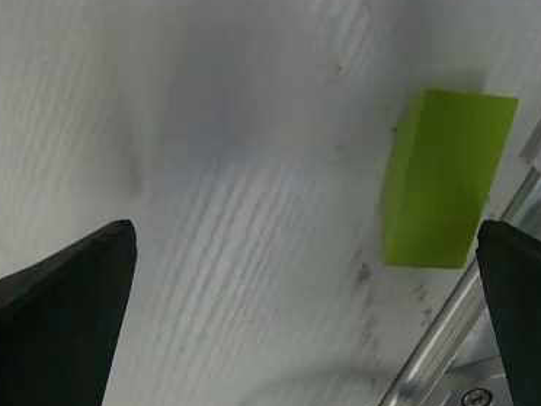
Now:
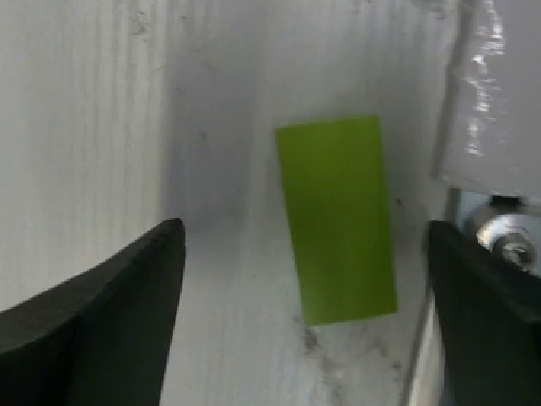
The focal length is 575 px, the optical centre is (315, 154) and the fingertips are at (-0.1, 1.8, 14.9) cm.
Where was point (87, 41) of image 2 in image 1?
out of view
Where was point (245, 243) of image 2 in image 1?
[338, 175]
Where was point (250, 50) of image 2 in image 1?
[409, 0]
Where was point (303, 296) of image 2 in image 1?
[383, 236]
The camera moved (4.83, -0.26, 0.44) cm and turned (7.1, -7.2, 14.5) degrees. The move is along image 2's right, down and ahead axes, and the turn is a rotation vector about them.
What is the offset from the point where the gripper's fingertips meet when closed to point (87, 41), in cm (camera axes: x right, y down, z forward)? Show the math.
In image 1: out of view, so can't triangulate
Depth ≈ 13.4 cm
Right of the camera = (x - centre x) × depth / focal length = (87 - 315) × 13.4 / 575 = -5.3 cm
Down from the camera = (y - centre y) × depth / focal length = (41 - 154) × 13.4 / 575 = -2.6 cm
From the fingertips = (right, down, depth) - fingertips = (-5.3, -2.6, 13.4) - (-0.1, 1.8, 14.9) = (-5.2, -4.4, -1.5) cm
Is that point where the fingertips would close? no
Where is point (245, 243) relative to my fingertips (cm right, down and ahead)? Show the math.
In image 1: (338, 175)
Lens distortion: small
With the camera's turn undone = (338, 175) rotated by (-7.1, 7.2, -14.5) degrees = (425, 231)
Disparity in x = 425 - 245 = 180 px
Pixels from centre = 425 - 315 = 110 px
Depth = (focal length × move right - pixels from centre × move ahead) / disparity = (575 × 4.83 - 110 × 0.44) / 180 = (2777.25 - 48.4) / 180 = 2728.85 / 180 = 15.2 cm
Right of the camera = (x - centre x) × depth / focal length = (245 - 315) × 15.2 / 575 = -1.9 cm
Down from the camera = (y - centre y) × depth / focal length = (243 - 154) × 15.2 / 575 = 2.4 cm
From the fingertips = (right, down, depth) - fingertips = (-1.9, 2.4, 15.2) - (-0.1, 1.8, 14.9) = (-1.8, 0.6, 0.3) cm
Is that point where the fingertips would close? yes
